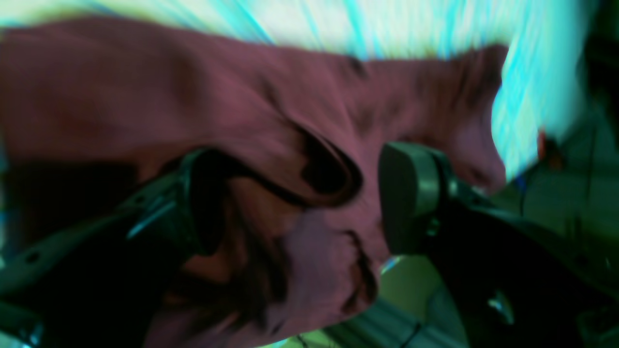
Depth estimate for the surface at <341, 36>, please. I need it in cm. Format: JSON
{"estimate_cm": 19.2}

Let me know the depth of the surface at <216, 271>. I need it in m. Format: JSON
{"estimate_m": 0.138}

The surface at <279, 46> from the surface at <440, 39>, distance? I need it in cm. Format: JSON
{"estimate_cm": 19.5}

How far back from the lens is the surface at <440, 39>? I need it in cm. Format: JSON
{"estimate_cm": 26.8}

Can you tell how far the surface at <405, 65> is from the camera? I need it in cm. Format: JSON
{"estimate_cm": 23.0}

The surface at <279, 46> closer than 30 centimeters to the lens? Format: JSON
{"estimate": true}

